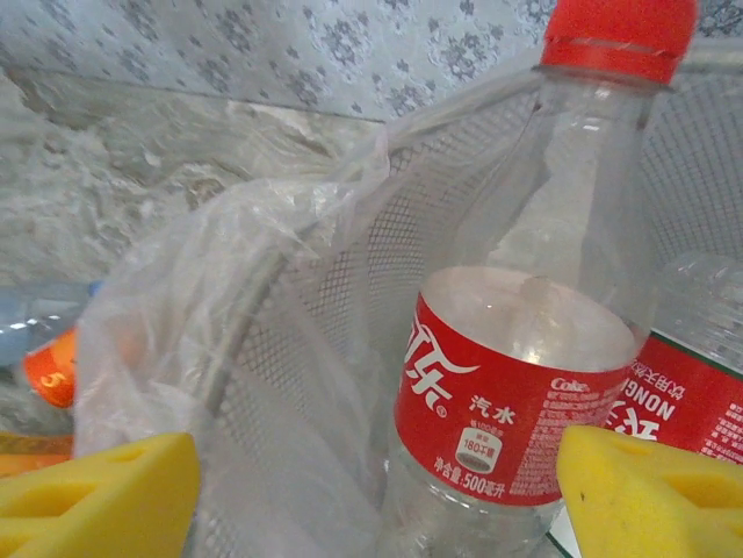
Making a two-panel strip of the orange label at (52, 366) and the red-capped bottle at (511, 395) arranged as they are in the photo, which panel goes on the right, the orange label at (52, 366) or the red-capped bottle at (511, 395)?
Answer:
The red-capped bottle
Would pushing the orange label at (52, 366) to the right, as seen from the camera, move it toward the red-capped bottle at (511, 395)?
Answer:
Yes
